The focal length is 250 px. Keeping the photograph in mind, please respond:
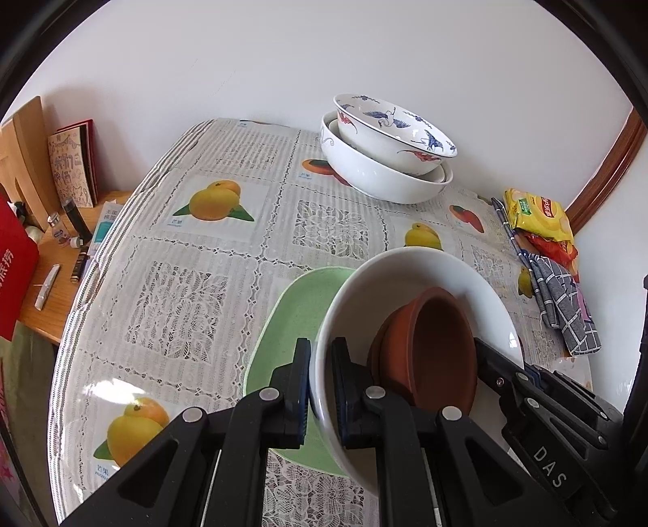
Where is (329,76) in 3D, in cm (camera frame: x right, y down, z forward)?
(1.6, -33.5, 30.4)

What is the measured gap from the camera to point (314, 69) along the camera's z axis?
0.29 m

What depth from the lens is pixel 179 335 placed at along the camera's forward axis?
0.549 feet

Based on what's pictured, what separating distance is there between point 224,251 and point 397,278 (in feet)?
0.53

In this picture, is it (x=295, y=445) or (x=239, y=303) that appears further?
(x=239, y=303)

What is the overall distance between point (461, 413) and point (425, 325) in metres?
0.06

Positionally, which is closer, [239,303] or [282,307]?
[282,307]

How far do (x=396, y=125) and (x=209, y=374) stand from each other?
1.393ft

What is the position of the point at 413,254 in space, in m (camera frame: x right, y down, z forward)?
(0.046, -0.014, 0.117)

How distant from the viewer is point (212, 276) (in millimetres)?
200

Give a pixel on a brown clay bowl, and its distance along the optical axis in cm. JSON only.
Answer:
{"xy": [438, 349], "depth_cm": 12.2}

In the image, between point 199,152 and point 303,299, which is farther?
point 199,152

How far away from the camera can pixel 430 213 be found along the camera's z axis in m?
0.34

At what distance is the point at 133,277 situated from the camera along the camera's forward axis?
0.583ft

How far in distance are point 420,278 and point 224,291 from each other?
0.494ft

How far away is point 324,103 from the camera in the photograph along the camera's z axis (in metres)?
0.34

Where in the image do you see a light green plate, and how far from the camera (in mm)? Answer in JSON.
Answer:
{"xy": [300, 308], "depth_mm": 171}

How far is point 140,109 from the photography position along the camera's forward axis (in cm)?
30.0

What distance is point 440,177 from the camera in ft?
0.97
